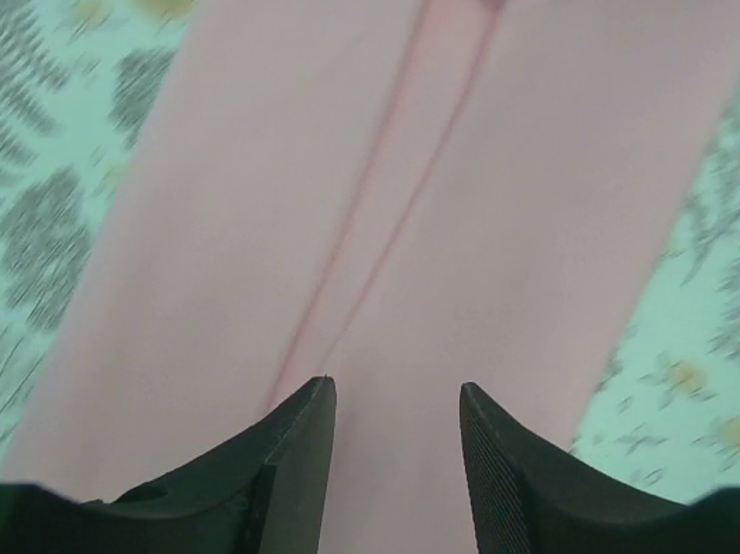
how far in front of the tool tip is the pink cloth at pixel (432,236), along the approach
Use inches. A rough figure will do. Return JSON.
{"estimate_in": 4}

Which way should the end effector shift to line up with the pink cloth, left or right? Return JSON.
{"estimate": "right"}

